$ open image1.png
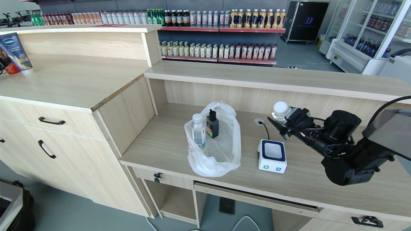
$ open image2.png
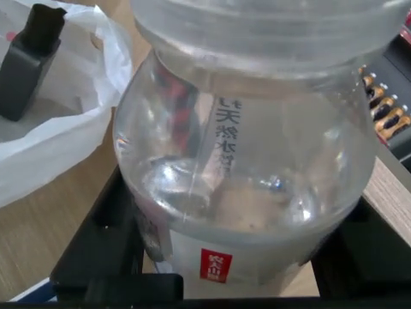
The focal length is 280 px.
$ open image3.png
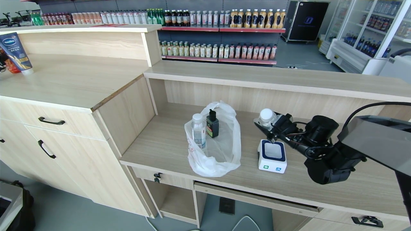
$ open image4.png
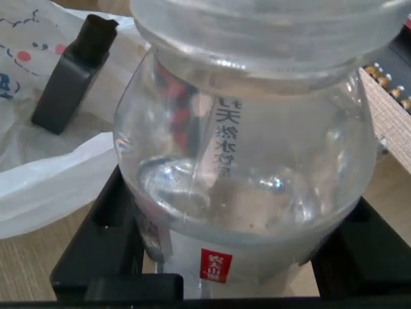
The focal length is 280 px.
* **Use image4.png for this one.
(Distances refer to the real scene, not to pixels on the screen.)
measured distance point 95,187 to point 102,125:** 0.146 meters.
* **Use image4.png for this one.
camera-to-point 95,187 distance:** 0.239 meters.
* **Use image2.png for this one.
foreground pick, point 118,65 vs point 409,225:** Point 409,225.
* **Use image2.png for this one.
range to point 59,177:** 0.284 meters.
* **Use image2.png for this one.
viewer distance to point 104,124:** 0.297 meters.
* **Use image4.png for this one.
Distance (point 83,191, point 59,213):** 0.026 meters.
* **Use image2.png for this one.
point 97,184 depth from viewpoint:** 0.312 meters.
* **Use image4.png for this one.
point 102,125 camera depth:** 0.362 meters.
